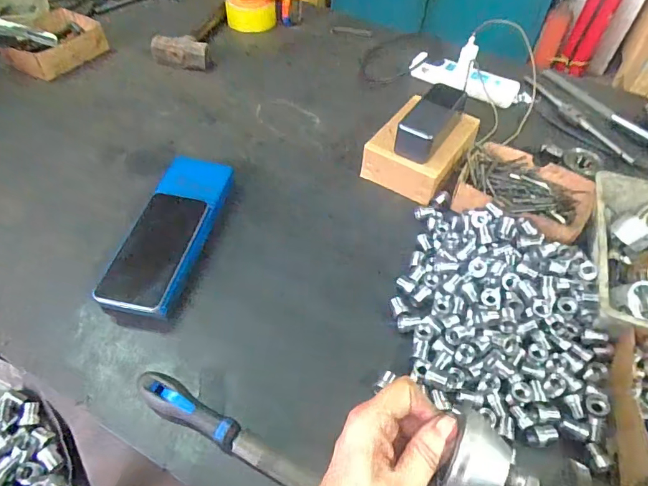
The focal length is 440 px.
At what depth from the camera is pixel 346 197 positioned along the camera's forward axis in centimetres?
66.7

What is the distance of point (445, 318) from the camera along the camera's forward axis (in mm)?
512

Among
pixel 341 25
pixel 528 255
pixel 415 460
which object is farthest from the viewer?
pixel 341 25

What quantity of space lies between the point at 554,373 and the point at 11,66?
1040 mm

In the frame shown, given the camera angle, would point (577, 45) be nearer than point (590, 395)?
No

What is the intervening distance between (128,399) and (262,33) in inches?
33.23

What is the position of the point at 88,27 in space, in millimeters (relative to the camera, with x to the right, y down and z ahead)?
(-500, -457, 920)

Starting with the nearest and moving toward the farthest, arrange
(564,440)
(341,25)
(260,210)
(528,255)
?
1. (564,440)
2. (528,255)
3. (260,210)
4. (341,25)

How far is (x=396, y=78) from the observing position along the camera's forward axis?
87.8cm

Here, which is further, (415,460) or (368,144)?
(368,144)

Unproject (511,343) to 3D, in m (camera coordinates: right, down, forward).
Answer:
(0.205, 0.110, 0.480)

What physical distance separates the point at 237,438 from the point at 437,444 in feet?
0.72

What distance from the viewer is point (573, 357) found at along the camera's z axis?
0.48 m

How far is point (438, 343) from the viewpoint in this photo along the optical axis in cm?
48.5

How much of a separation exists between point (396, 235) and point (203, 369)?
0.32m

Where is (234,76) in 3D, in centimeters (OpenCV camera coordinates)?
(-18.0, -33.4, 87.3)

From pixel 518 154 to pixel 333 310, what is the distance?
0.36m

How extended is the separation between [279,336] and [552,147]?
53.0 cm

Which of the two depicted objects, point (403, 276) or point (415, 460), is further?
point (403, 276)

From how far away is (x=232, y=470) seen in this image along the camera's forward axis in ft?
1.36

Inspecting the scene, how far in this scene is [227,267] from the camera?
547mm

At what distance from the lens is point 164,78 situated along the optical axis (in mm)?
897

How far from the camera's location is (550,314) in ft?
1.64
